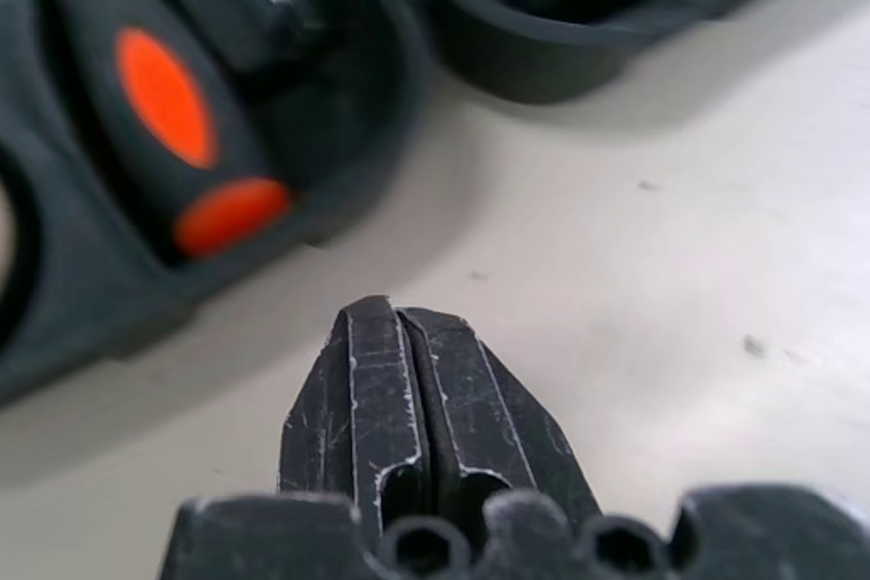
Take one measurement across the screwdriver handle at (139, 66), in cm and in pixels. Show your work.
Actual span ≈ 2.4 cm
Endpoints: (90, 94), (193, 36)
Apparent span = √((193 − 90)² + (94 − 36)²) = 118 px
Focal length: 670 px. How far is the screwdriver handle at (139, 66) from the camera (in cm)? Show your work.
Depth = focal length × actual span ÷ apparent span = 670 × 2.4 ÷ 118 = 13.6 cm
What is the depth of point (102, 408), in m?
0.135
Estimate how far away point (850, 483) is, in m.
0.130
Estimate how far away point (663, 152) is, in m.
0.151
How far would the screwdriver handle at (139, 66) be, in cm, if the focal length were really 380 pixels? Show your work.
Depth = focal length × actual span ÷ apparent span = 380 × 2.4 ÷ 118 = 7.7 cm
